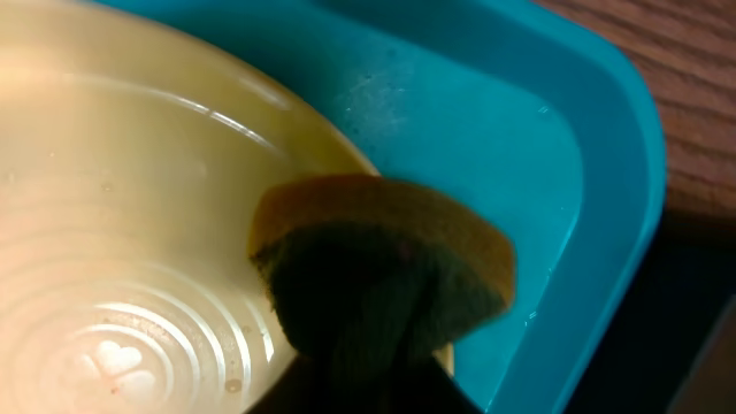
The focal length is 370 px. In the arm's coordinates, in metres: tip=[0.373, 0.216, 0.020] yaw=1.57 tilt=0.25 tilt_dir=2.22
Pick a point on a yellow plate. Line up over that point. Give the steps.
Yellow plate: at (154, 132)
Going straight down, the gripper lands at: (351, 301)
Gap right in the image ≈ -0.047 m
Gap up in the image ≈ 0.052 m
Image right, in the arm's axes = (cos(yaw), sin(yaw)) = (cos(1.57), sin(1.57)) = (0.001, 1.000)
Image up, in the arm's axes = (-sin(yaw), cos(yaw)) = (-1.000, 0.001)
Move = gap right · image right + gap up · image up = -0.047 · (0.001, 1.000) + 0.052 · (-1.000, 0.001) = (-0.052, -0.047) m
Target = tip + move = (0.373, 0.216) + (-0.052, -0.047) = (0.321, 0.169) m
Distance to move = √((-0.052)² + (-0.047)²) = 0.070 m
Already lined up (within 0.02 m)? 0.070 ≥ 0.02, so no
